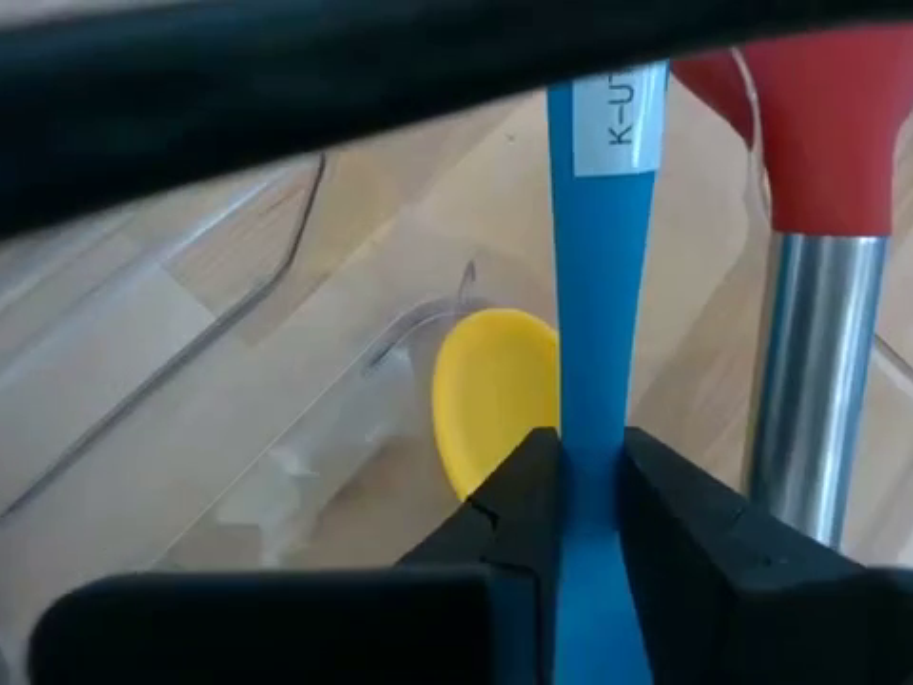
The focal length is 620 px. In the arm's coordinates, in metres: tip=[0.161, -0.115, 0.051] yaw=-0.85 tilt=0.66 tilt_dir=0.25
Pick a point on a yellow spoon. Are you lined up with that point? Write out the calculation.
Yellow spoon: at (491, 391)
Going straight down, the gripper lands at: (496, 469)
Error right in the image ~ -0.007 m
Error up in the image ~ 0.018 m
Image right, in the arm's axes = (cos(yaw), sin(yaw)) = (cos(-0.85), sin(-0.85)) = (0.660, -0.751)
Image up, in the arm's axes = (-sin(yaw), cos(yaw)) = (0.751, 0.660)
Move = error right * image right + error up * image up = -0.007 * (0.660, -0.751) + 0.018 * (0.751, 0.660) = (0.009, 0.017) m
Target = tip + move = (0.161, -0.115) + (0.009, 0.017) = (0.170, -0.098) m
Distance to move = sqrt(0.009**2 + 0.017**2) = 0.019 m
Lined up (within 0.02 m)? 0.019 < 0.02, so yes
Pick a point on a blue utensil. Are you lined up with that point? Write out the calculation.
Blue utensil: at (600, 286)
Going straight down, the gripper lands at: (496, 469)
Error right in the image ~ -0.007 m (measured parallel to the ground, though from here the point appears right of the landing spot)
Error up in the image ~ 0.024 m
Image right, in the arm's axes = (cos(yaw), sin(yaw)) = (cos(-0.85), sin(-0.85)) = (0.660, -0.751)
Image up, in the arm's axes = (-sin(yaw), cos(yaw)) = (0.751, 0.660)
Move = error right * image right + error up * image up = -0.007 * (0.660, -0.751) + 0.024 * (0.751, 0.660) = (0.013, 0.021) m
Target = tip + move = (0.161, -0.115) + (0.013, 0.021) = (0.174, -0.094) m
Distance to move = sqrt(0.013**2 + 0.021**2) = 0.025 m
Lined up (within 0.02 m)? 0.025 >= 0.02, so no
